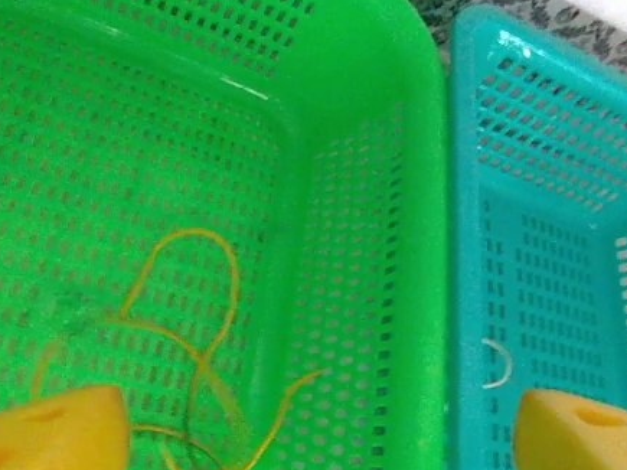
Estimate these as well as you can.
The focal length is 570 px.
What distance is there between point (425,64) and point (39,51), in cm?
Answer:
19.5 centimeters
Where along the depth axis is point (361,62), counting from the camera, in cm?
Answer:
29.9 centimeters
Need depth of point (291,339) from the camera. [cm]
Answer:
28.0 centimeters
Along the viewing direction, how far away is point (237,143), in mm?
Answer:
318 millimeters
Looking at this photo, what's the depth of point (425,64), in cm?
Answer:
27.7 centimeters
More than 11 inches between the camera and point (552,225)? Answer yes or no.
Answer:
yes
